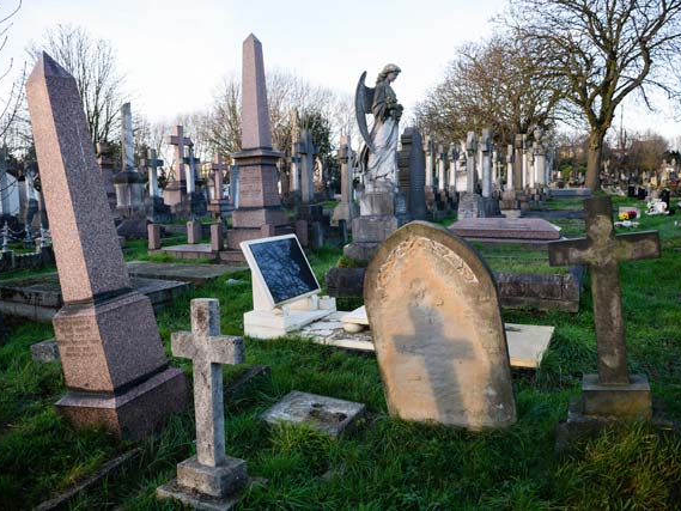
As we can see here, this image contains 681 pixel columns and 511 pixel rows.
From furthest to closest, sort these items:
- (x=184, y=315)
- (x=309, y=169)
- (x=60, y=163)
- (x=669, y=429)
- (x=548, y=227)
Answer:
(x=309, y=169)
(x=548, y=227)
(x=184, y=315)
(x=60, y=163)
(x=669, y=429)

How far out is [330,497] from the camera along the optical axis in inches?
104

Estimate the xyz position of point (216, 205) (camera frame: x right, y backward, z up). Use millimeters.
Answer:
(-5730, -23989, 2313)

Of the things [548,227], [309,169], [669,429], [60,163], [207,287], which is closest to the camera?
[669,429]

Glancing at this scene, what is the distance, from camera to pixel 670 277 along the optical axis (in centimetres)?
902

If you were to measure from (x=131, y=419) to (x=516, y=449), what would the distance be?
237cm

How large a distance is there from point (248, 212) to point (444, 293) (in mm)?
7856

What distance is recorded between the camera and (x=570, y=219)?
17657mm

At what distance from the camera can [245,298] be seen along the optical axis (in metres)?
7.46

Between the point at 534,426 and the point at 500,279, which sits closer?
the point at 534,426

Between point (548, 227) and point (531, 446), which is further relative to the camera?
point (548, 227)

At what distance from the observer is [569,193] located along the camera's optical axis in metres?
34.6

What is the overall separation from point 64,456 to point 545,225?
944 cm

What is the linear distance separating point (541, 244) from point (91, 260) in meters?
7.65

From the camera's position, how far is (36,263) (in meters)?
11.1

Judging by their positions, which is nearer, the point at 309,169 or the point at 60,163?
the point at 60,163

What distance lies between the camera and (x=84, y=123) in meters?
3.56

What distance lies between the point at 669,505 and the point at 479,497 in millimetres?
848

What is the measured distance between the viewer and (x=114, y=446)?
3154mm

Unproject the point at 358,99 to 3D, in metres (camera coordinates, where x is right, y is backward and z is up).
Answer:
(0.34, -9.92, 2.94)

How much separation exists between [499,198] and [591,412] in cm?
2149

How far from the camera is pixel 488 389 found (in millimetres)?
3387

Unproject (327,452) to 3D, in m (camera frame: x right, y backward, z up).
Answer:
(-0.08, -3.08, -1.16)
